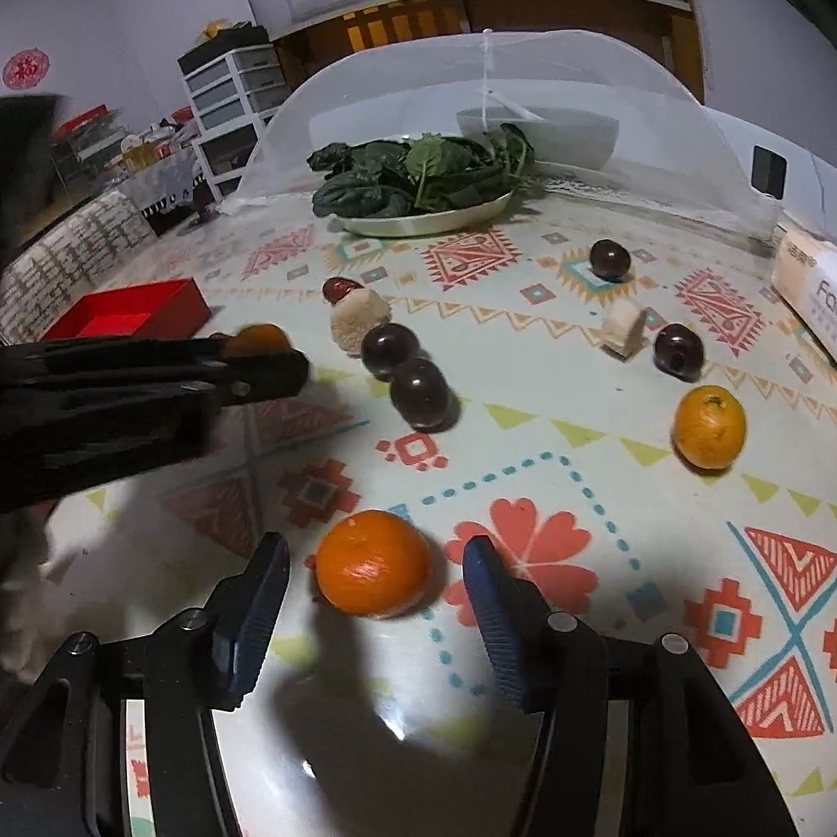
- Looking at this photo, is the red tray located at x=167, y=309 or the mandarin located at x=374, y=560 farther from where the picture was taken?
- the red tray
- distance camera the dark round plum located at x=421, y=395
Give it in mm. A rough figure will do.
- 155 millimetres
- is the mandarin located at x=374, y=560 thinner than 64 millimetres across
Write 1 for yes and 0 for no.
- 1
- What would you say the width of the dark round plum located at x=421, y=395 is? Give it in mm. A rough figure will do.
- 23 millimetres
